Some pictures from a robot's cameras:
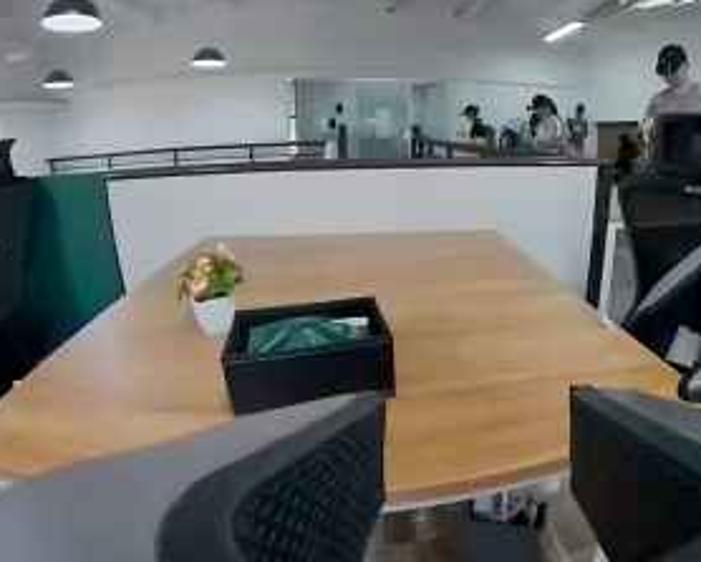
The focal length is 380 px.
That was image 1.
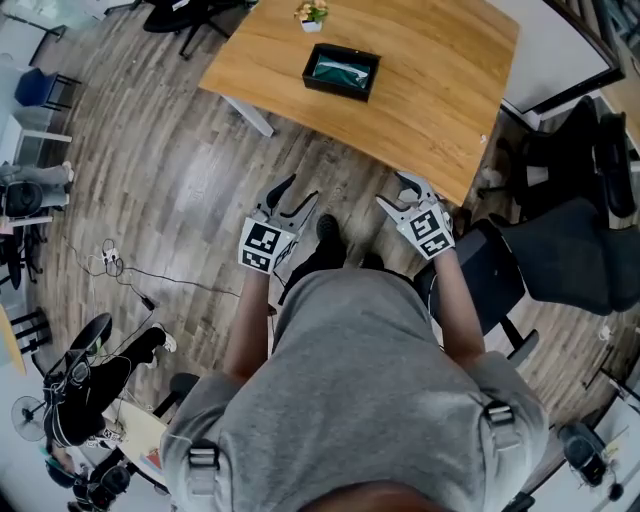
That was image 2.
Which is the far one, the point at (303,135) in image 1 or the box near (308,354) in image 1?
The point at (303,135) in image 1.

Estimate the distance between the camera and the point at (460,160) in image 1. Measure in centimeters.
Roughly 122.8 cm.

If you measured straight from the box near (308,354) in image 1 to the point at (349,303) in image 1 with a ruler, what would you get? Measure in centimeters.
Roughly 13.6 cm.

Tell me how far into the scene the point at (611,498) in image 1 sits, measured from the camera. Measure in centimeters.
Roughly 6.7 cm.

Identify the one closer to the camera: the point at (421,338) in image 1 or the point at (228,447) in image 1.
The point at (228,447) in image 1.

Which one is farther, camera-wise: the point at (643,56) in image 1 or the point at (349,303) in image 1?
The point at (643,56) in image 1.

